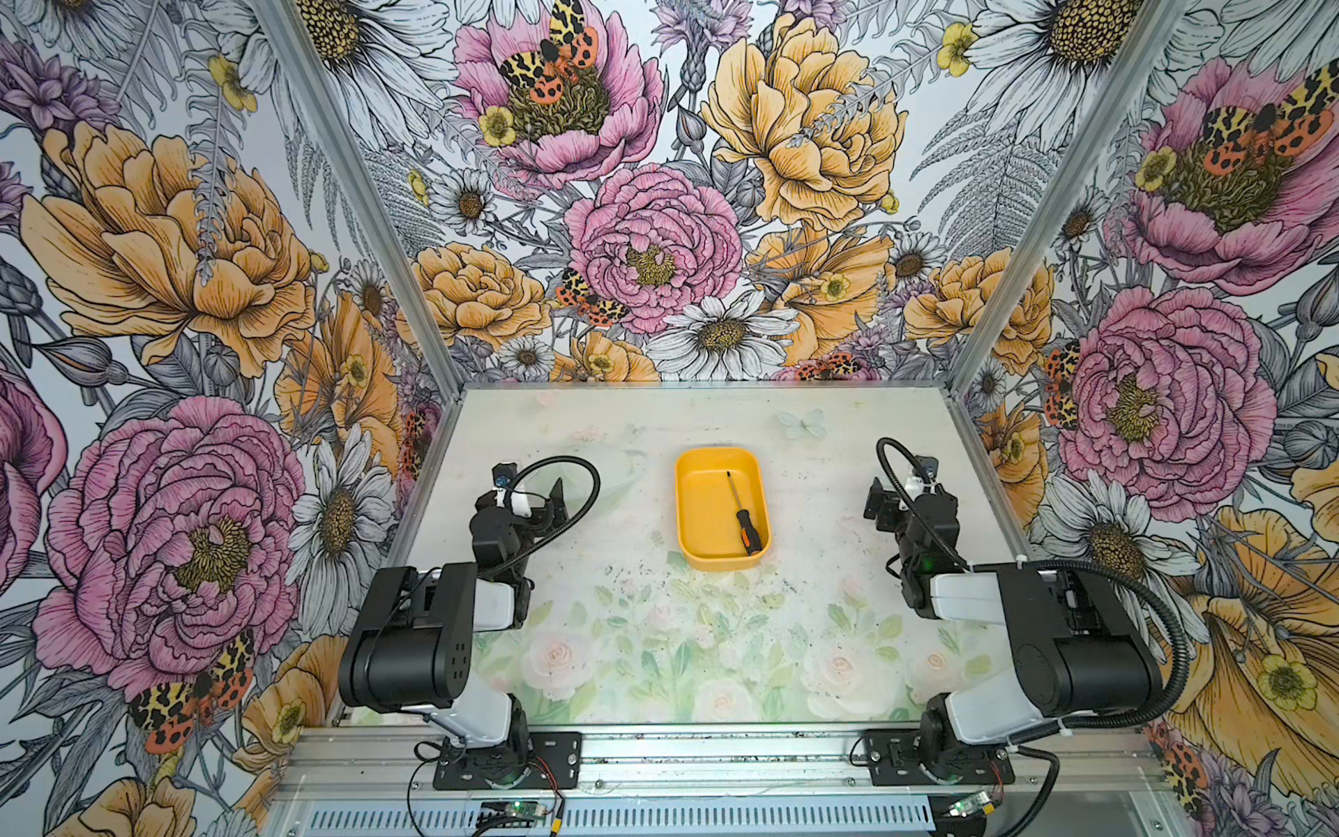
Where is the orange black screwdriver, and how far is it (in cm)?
(752, 545), 94.9 cm
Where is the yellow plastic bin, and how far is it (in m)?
(708, 531), 0.984 m
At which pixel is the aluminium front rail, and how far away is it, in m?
(614, 761), 0.766 m
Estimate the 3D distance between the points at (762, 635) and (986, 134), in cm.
90.0
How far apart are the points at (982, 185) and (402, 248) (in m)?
1.063
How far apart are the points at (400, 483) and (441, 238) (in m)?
0.482
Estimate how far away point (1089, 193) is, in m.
0.877
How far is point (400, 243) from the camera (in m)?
0.998
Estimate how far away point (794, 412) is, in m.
1.201
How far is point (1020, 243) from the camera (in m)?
1.001
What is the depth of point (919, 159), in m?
0.897
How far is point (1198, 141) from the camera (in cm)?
69.3
